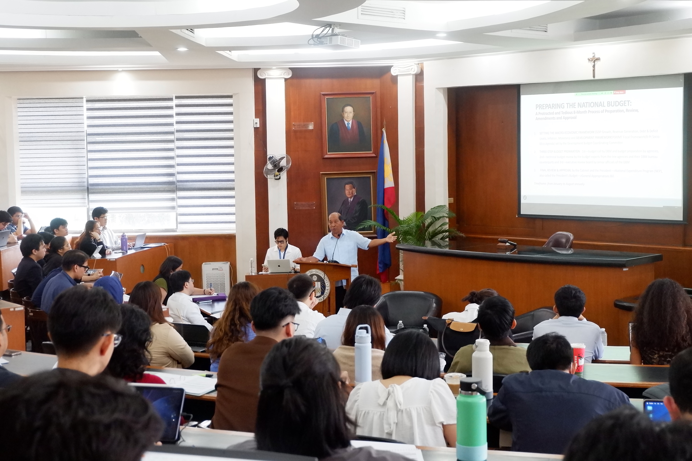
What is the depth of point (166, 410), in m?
3.443
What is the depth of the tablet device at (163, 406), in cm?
345.0
